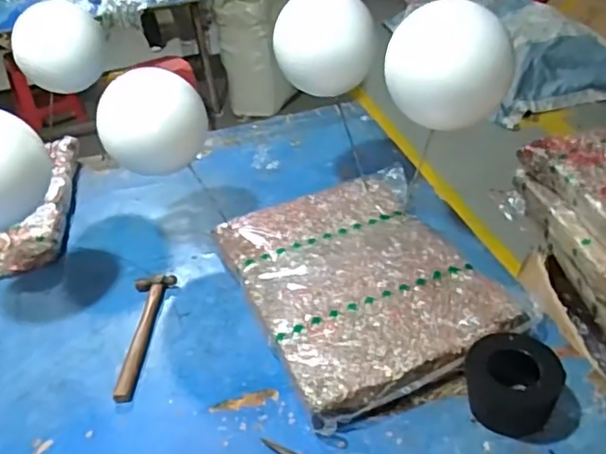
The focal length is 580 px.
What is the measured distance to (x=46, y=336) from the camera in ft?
3.40

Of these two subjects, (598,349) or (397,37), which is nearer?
(397,37)

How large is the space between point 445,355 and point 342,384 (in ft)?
0.49

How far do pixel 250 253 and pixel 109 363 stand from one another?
0.30 m

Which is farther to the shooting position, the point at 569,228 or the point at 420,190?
the point at 420,190

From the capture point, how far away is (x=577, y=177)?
102.3 cm

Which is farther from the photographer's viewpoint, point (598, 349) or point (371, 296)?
point (598, 349)

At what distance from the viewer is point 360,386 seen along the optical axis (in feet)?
2.53

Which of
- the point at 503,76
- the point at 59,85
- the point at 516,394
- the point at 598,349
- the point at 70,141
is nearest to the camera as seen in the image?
the point at 516,394

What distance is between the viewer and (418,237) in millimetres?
1051

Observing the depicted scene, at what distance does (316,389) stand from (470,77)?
0.52 metres

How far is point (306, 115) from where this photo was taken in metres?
1.70

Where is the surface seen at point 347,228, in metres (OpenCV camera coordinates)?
(0.084, 0.003, 1.094)

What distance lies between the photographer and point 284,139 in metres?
1.59

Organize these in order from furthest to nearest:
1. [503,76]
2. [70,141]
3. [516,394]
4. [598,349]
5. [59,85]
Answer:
[70,141] > [59,85] > [598,349] > [503,76] > [516,394]

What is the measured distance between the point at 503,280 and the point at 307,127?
80.0 centimetres

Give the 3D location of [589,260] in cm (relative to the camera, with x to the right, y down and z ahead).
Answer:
(46.5, 5.5, 94.3)

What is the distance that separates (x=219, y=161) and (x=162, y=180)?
0.582ft

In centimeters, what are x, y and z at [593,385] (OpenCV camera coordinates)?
(40.1, 21.9, 80.3)

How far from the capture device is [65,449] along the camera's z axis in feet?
2.69

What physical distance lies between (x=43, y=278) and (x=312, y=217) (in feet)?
1.84

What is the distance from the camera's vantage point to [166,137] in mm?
1062

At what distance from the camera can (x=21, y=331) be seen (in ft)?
3.46
